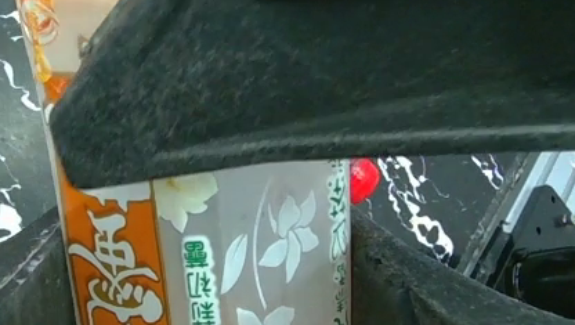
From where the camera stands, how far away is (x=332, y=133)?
0.069 metres

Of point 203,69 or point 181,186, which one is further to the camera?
point 181,186

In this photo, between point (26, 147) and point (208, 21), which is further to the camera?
point (26, 147)

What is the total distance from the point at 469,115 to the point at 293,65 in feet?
0.066

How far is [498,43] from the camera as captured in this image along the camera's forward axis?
0.066 meters

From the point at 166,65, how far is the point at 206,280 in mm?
39

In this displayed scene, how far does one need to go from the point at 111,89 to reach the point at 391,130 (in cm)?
3.3

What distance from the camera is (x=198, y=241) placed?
0.091 meters

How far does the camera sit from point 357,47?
0.067 metres

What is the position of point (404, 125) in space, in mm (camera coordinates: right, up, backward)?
(13, 4, -69)

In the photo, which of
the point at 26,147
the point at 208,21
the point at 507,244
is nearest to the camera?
the point at 208,21

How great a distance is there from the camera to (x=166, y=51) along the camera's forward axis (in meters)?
0.067

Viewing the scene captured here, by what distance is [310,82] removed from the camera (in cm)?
6.9

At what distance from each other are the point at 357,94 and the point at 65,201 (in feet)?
0.180

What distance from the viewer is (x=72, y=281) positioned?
0.108 m

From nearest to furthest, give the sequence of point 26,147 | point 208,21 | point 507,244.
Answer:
point 208,21 < point 26,147 < point 507,244

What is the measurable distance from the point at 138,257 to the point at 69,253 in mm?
18

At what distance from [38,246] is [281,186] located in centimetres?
4.7

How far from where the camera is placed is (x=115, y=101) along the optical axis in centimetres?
7.0

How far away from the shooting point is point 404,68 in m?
0.068

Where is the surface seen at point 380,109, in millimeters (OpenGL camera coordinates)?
(10, 6, -70)

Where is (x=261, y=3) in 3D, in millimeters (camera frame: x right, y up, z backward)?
(-3, 18, -65)

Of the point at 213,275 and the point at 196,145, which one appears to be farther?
the point at 213,275
